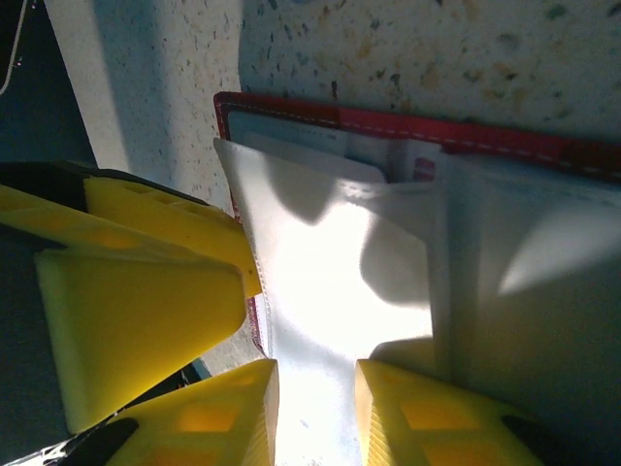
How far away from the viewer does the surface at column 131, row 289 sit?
Close to 7.1 cm.

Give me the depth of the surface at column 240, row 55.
Close to 11.1 cm.

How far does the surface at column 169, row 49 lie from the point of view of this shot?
The surface at column 169, row 49 sits about 15.7 cm away.

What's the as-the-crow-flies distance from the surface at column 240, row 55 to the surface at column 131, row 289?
Best guess: 7.6 cm.

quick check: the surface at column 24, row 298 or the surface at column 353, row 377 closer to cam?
the surface at column 24, row 298

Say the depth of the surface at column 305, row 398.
13.2 cm or so.

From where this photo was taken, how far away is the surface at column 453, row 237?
I'd estimate 6.5 cm.

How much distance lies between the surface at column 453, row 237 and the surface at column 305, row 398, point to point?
9.2 cm or so.

